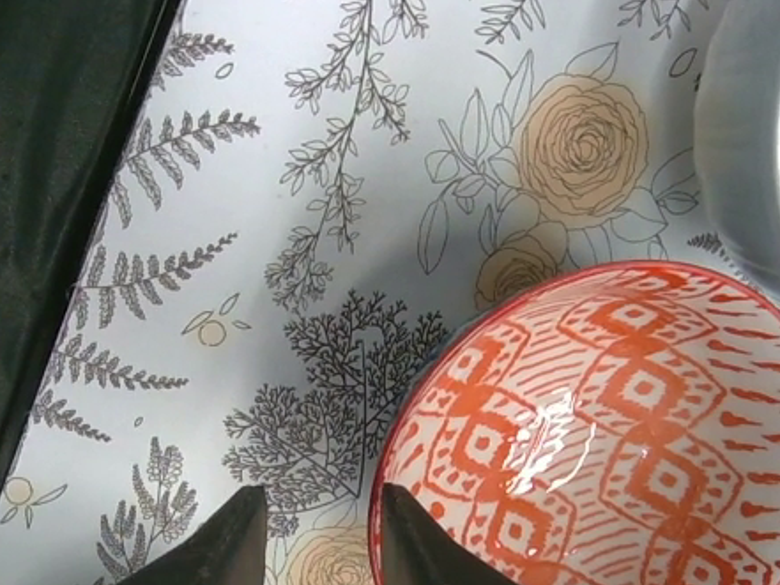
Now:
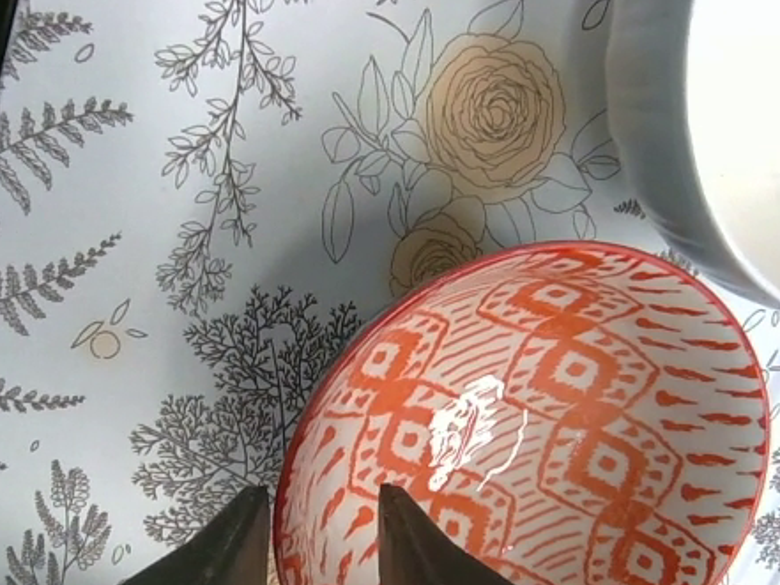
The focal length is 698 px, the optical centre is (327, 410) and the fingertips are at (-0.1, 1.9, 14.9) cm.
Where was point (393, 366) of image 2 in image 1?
[475, 372]
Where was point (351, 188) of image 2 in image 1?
[447, 206]
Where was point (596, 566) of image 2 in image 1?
[653, 576]
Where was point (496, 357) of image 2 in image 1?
[569, 371]
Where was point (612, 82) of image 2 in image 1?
[700, 122]
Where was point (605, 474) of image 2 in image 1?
[665, 490]
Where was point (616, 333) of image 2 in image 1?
[686, 354]
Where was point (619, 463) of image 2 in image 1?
[680, 480]
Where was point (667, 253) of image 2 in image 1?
[745, 280]
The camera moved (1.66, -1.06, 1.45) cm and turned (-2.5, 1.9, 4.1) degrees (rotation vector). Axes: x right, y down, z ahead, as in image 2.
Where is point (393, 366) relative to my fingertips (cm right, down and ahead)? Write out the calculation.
Match in image 1: (475, 372)
Lens distortion: small
Corrected for the turn = (475, 372) rotated by (2.5, -1.9, -4.1) degrees = (447, 332)
Shift in x = 447 - 393 = 54 px
Pixels from centre = 447 - 327 = 120 px
Depth = (focal length * move right - pixels from centre * move ahead) / shift = (698 * 1.66 - 120 * 1.45) / 54 = (1158.68 - 174) / 54 = 984.68 / 54 = 18.2 cm
Right of the camera = (x - centre x) * depth / focal length = (393 - 327) * 18.2 / 698 = 1.7 cm
Down from the camera = (y - centre y) * depth / focal length = (366 - 410) * 18.2 / 698 = -1.1 cm
Offset = (right, down, depth) - fingertips = (1.7, -1.1, 18.2) - (-0.1, 1.9, 14.9) = (1.8, -3.0, 3.3) cm
Between the fingers? no
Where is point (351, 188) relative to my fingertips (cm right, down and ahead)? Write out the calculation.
Match in image 1: (447, 206)
Lens distortion: small
Corrected for the turn = (447, 206) rotated by (2.5, -1.9, -4.1) degrees = (409, 166)
Shift in x = 409 - 351 = 58 px
Pixels from centre = 409 - 327 = 82 px
Depth = (focal length * move right - pixels from centre * move ahead) / shift = (698 * 1.66 - 82 * 1.45) / 58 = (1158.68 - 118.9) / 58 = 1039.78 / 58 = 17.9 cm
Right of the camera = (x - centre x) * depth / focal length = (351 - 327) * 17.9 / 698 = 0.6 cm
Down from the camera = (y - centre y) * depth / focal length = (188 - 410) * 17.9 / 698 = -5.7 cm
Offset = (right, down, depth) - fingertips = (0.6, -5.7, 17.9) - (-0.1, 1.9, 14.9) = (0.7, -7.6, 3.0) cm
Between the fingers? no
